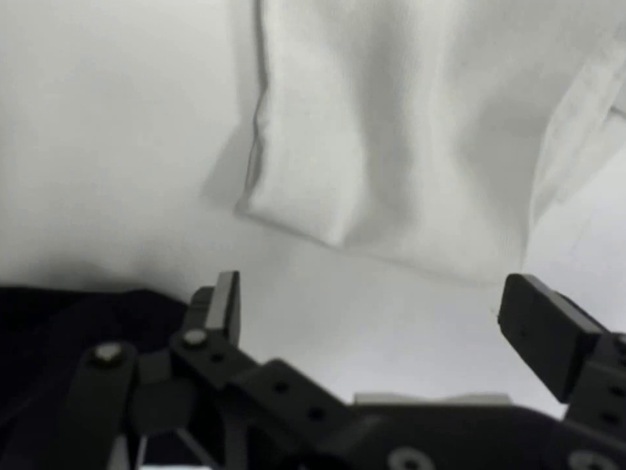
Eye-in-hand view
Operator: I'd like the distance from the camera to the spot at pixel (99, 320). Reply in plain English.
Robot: Seen from the camera, the spot at pixel (99, 320) lies at a depth of 23.1 cm.
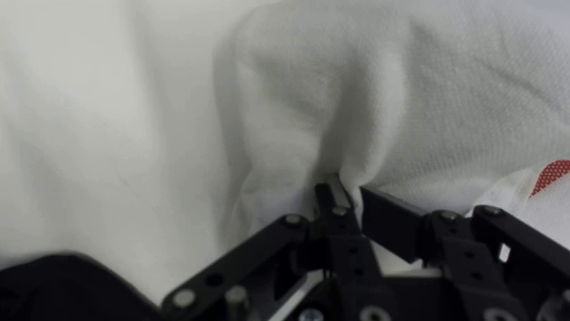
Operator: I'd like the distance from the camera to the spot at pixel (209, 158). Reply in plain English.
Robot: Seen from the camera, the spot at pixel (209, 158) lies at a depth of 17.2 cm.
